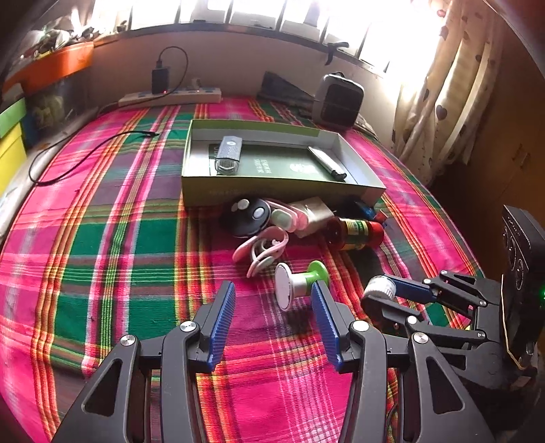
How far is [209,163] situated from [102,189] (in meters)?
0.14

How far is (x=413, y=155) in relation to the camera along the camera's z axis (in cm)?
54.6

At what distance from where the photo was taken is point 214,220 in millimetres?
188

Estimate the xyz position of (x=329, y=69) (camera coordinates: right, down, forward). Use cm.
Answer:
(17.6, -49.5, 48.4)

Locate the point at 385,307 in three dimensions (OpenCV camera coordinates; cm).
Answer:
(8.5, 5.7, 13.4)

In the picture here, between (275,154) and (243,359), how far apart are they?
0.26m

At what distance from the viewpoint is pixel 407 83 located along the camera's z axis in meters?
0.45

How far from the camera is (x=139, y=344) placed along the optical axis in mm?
62

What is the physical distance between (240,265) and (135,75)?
0.59 metres

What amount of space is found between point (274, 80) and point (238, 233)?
52.4cm

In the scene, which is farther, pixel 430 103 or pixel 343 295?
pixel 430 103

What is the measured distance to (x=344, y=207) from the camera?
24.4 cm

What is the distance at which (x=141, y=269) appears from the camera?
140 millimetres

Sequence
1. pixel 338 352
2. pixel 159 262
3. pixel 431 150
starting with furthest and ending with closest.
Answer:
pixel 431 150 > pixel 159 262 > pixel 338 352

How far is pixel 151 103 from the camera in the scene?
358 millimetres

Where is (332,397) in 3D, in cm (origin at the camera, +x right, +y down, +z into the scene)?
(4.2, 11.5, 10.8)

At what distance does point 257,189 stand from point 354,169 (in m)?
0.18

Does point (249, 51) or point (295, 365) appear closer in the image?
point (295, 365)

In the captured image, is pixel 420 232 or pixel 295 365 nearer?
pixel 295 365

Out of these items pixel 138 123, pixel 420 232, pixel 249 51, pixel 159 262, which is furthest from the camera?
pixel 249 51

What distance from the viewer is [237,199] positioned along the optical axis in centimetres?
19.5

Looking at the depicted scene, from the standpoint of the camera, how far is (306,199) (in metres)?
0.21

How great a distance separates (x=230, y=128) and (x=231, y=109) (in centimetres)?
17.2
